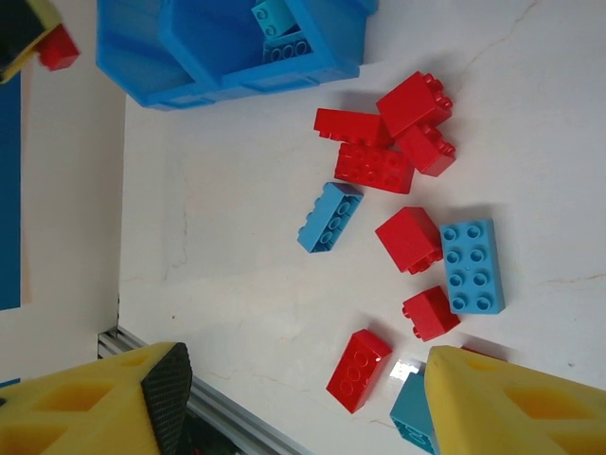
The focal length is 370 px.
If the fingers spread to 0.02 m, is the light blue lego at (468, 242) narrow enough for them? True or false? false
In the image, does the light blue lego at (468, 242) appear up or down from the light blue brick at (411, 416)? up
